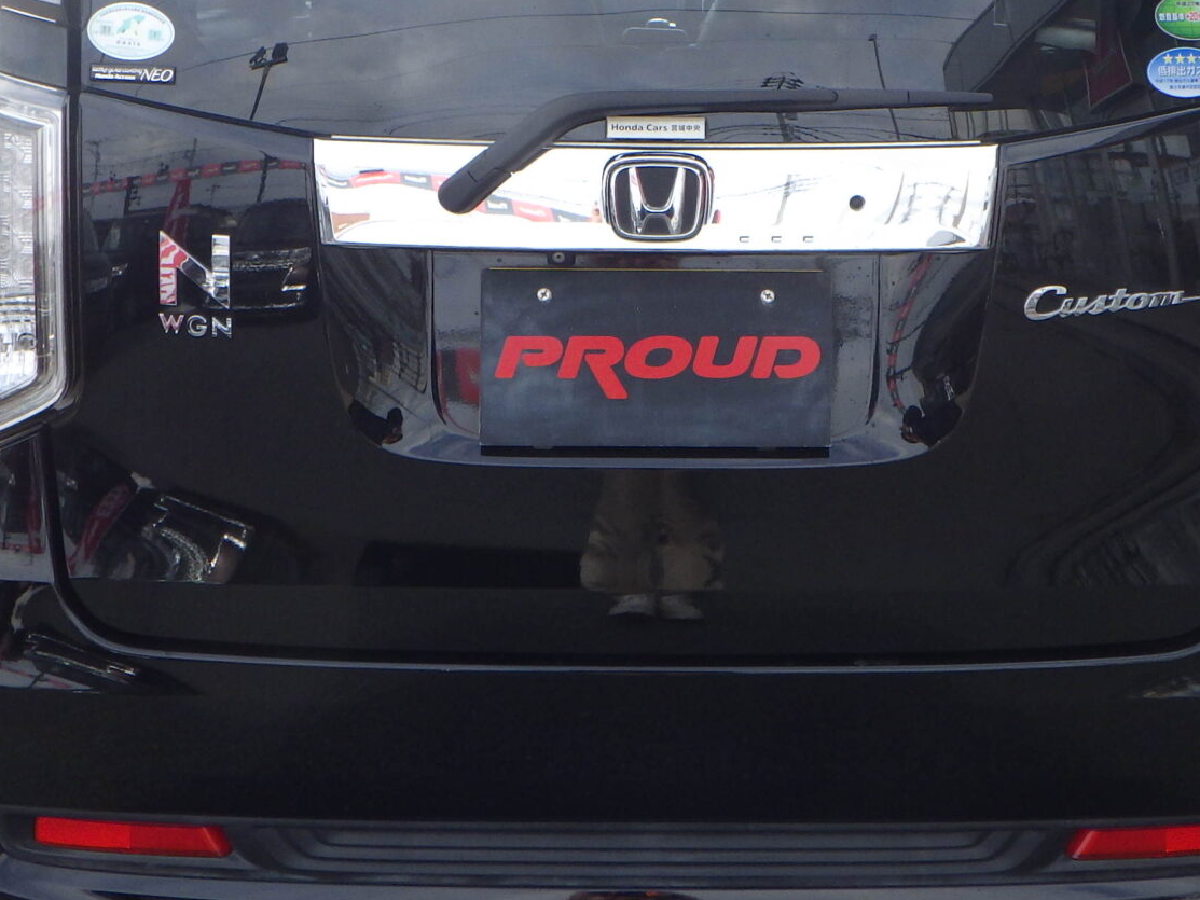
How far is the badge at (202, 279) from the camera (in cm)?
166.3
